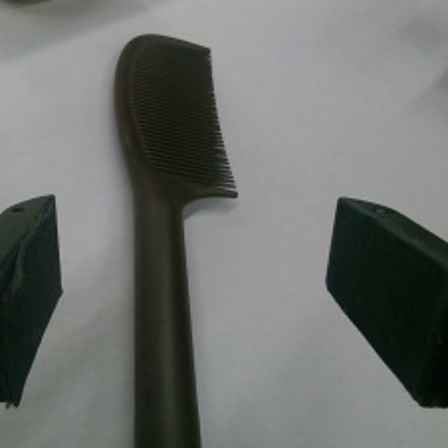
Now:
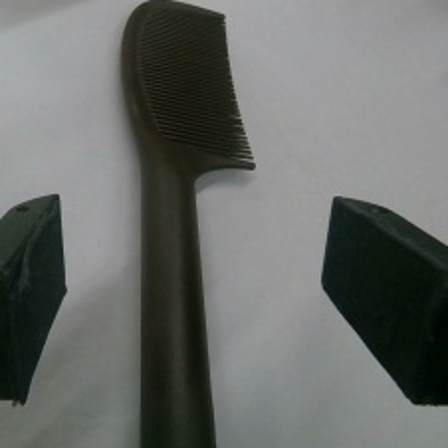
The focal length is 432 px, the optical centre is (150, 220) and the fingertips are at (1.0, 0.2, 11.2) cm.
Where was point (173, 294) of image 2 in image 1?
[163, 316]
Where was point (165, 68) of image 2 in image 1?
[156, 101]
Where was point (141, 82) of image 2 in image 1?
[134, 115]
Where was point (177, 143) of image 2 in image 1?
[166, 174]
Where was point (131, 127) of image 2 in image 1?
[124, 158]
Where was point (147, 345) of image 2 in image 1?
[140, 363]
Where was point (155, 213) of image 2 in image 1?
[146, 239]
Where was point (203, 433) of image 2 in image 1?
[191, 444]
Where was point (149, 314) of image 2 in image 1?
[141, 334]
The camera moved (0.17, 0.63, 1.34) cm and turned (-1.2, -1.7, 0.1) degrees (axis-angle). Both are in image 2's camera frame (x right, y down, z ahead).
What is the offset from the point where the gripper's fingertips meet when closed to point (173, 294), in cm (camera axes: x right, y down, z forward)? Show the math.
Same point in image 1: (163, 316)
Lens distortion: small
Without the rotation = (163, 316) rotated by (1.2, 1.7, -0.1) degrees = (176, 307)
Parallax in y = 307 - 294 = 13 px
Pixels from centre = 307 - 220 = 87 px
Depth = (focal length * move down - pixels from centre * move ahead) / parallax = (432 * 0.63 - 87 * 1.34) / 13 = (272.16 - 116.58) / 13 = 155.58 / 13 = 12.0 cm
Right of the camera = (x - centre x) * depth / focal length = (173 - 150) * 12.0 / 432 = 0.6 cm
Down from the camera = (y - centre y) * depth / focal length = (294 - 220) * 12.0 / 432 = 2.1 cm
From the fingertips = (right, down, depth) - fingertips = (0.6, 2.1, 12.0) - (1.0, 0.2, 11.2) = (-0.4, 1.9, 0.8) cm
Would closing now pinch that exact spot? no
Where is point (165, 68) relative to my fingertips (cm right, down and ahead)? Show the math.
Same point in image 1: (156, 101)
Lens distortion: small
Without the rotation = (156, 101) rotated by (1.2, 1.7, -0.1) degrees = (169, 91)
Parallax in y = 91 - 68 = 23 px
Pixels from centre = 91 - 220 = -129 px
Depth = (focal length * move down - pixels from centre * move ahead) / parallax = (432 * 0.63 - (-129) * 1.34) / 23 = (272.16 - (-172.86)) / 23 = 445.02 / 23 = 19.3 cm
Right of the camera = (x - centre x) * depth / focal length = (165 - 150) * 19.3 / 432 = 0.7 cm
Down from the camera = (y - centre y) * depth / focal length = (68 - 220) * 19.3 / 432 = -6.8 cm
From the fingertips = (right, down, depth) - fingertips = (0.7, -6.8, 19.3) - (1.0, 0.2, 11.2) = (-0.3, -7.0, 8.1) cm
Would closing now pinch that exact spot? no
